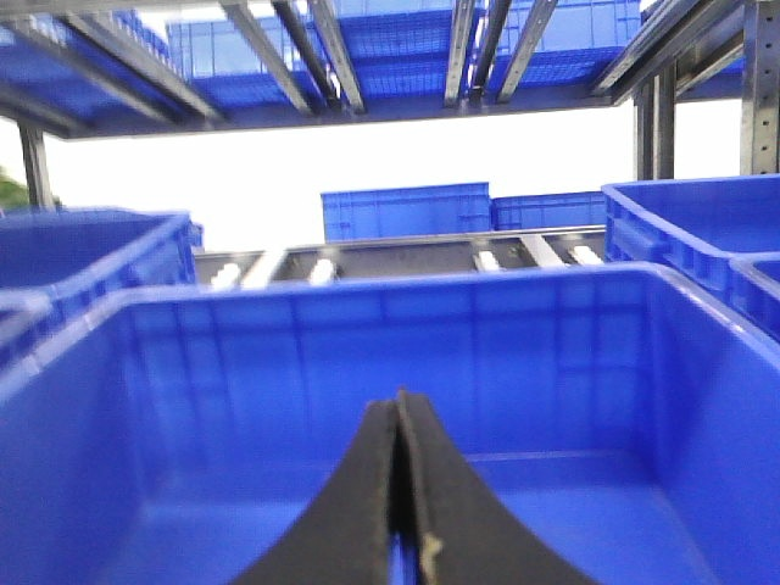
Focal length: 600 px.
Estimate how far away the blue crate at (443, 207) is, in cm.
154.0
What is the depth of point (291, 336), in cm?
47.6
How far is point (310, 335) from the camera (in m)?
0.476
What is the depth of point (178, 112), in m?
2.092
